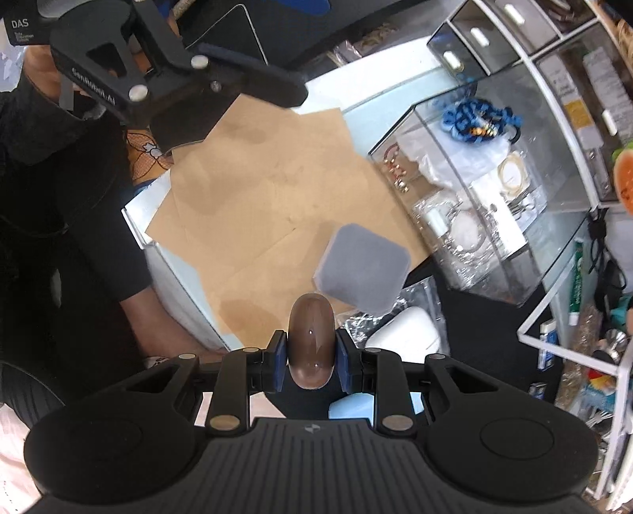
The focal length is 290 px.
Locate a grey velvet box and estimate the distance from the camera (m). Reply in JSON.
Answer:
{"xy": [362, 273], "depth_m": 0.178}

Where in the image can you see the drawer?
[392, 131]

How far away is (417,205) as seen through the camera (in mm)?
212

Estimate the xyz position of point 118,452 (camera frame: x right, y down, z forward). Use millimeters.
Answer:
(-37, 35, 38)

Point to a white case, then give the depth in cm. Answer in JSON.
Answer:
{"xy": [408, 332], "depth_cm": 19.8}

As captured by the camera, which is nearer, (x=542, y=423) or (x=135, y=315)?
(x=542, y=423)

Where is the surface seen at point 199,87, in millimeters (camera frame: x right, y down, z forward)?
(-44, -69, 90)

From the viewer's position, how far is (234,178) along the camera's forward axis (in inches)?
7.97

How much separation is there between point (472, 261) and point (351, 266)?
3.97 inches

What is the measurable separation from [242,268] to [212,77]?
140 millimetres

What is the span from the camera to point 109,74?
0.067 m

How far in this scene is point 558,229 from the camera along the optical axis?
0.253 meters

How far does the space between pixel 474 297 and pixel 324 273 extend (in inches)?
6.05

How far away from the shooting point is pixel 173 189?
195 millimetres

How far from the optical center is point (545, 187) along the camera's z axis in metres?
0.212

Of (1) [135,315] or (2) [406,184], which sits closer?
(2) [406,184]

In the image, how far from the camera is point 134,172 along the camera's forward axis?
0.395 meters

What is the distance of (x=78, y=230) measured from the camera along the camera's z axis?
1.131 ft

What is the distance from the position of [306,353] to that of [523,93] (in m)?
0.267

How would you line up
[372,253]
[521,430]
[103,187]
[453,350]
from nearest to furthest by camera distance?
1. [521,430]
2. [372,253]
3. [453,350]
4. [103,187]
